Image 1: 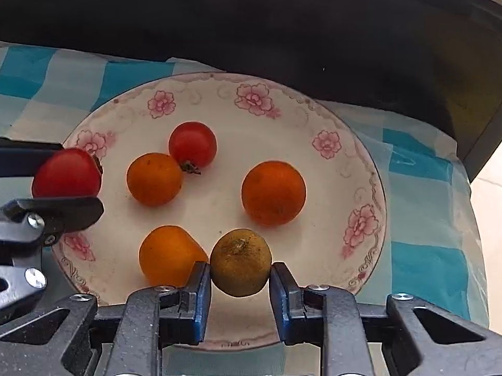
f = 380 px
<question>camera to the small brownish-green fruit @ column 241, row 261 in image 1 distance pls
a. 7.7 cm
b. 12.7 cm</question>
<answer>b. 12.7 cm</answer>
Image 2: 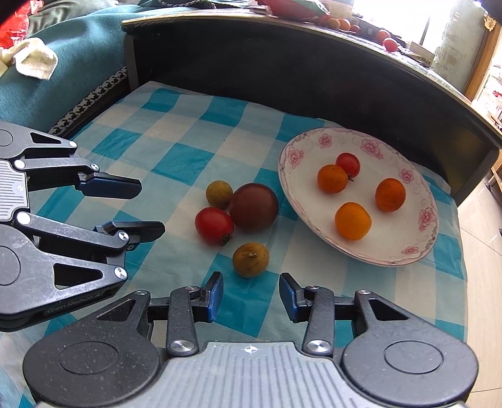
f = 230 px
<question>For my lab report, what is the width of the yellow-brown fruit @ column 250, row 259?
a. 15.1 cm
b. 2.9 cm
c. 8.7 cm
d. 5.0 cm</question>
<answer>b. 2.9 cm</answer>
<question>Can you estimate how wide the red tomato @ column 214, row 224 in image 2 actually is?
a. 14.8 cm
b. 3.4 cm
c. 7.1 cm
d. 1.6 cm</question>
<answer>b. 3.4 cm</answer>
